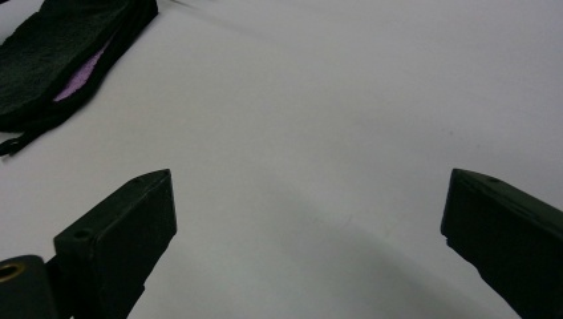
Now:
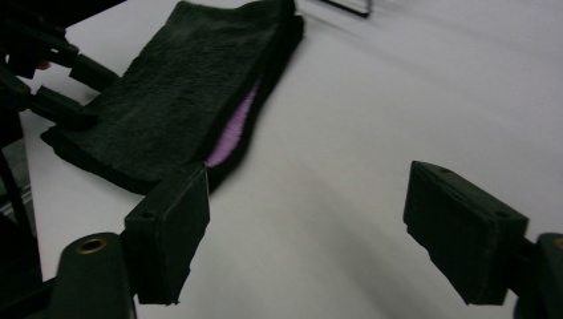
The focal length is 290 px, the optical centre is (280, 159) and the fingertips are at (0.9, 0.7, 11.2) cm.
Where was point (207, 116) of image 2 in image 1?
[58, 67]
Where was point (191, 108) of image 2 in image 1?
[47, 64]
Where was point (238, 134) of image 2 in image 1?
[86, 80]
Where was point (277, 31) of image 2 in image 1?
[126, 6]
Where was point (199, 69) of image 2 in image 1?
[61, 40]
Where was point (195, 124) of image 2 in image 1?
[48, 74]
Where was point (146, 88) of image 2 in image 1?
[13, 57]
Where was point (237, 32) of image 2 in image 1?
[96, 10]
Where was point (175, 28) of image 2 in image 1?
[47, 12]
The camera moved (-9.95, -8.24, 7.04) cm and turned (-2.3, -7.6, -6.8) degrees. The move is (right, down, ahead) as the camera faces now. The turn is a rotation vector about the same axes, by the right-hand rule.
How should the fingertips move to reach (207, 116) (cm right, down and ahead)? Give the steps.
Same point in image 1: (58, 67)
Lens distortion: small
With the camera's turn undone = (58, 67) rotated by (2.3, 7.6, 6.8) degrees = (123, 40)
Parallax in x = 123 - 207 = -84 px
Pixels from centre = 123 - 280 = -157 px
Depth = (focal length · move right - pixels from centre · move ahead) / parallax = (290 · (-9.95) - (-157) · 7.04) / (-84) = (-2885.5 - (-1105.28)) / (-84) = -1780.22 / (-84) = 21.2 cm
Right of the camera = (x - centre x) · depth / focal length = (207 - 280) · 21.2 / 290 = -5.3 cm
Down from the camera = (y - centre y) · depth / focal length = (116 - 159) · 21.2 / 290 = -3.1 cm
Offset = (right, down, depth) - fingertips = (-5.3, -3.1, 21.2) - (0.9, 0.7, 11.2) = (-6.2, -3.8, 10.0) cm
Between the fingers? no
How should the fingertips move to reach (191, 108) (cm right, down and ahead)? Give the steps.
Same point in image 1: (47, 64)
Lens distortion: small
With the camera's turn undone = (47, 64) rotated by (2.3, 7.6, 6.8) degrees = (114, 37)
Parallax in x = 114 - 191 = -77 px
Pixels from centre = 114 - 280 = -166 px
Depth = (focal length · move right - pixels from centre · move ahead) / parallax = (290 · (-9.95) - (-166) · 7.04) / (-77) = (-2885.5 - (-1168.64)) / (-77) = -1716.86 / (-77) = 22.3 cm
Right of the camera = (x - centre x) · depth / focal length = (191 - 280) · 22.3 / 290 = -6.8 cm
Down from the camera = (y - centre y) · depth / focal length = (108 - 159) · 22.3 / 290 = -3.9 cm
Offset = (right, down, depth) - fingertips = (-6.8, -3.9, 22.3) - (0.9, 0.7, 11.2) = (-7.7, -4.6, 11.1) cm
Between the fingers? no
